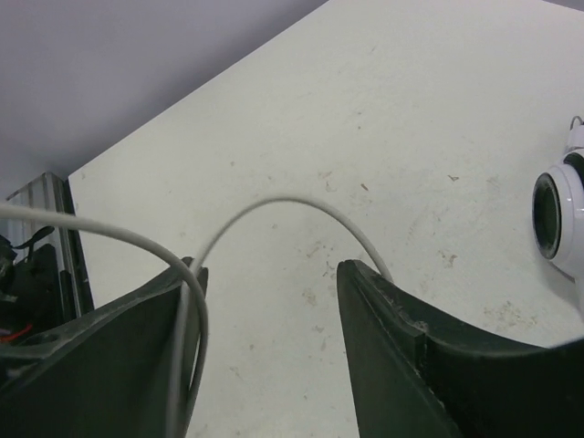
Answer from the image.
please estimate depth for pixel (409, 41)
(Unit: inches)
22.5 inches
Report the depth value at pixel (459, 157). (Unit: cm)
42.9 centimeters
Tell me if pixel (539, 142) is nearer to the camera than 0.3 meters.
no
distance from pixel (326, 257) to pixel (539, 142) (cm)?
24.6 centimeters
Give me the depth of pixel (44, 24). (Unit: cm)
55.9 centimeters
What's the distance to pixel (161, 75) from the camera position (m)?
0.687 meters
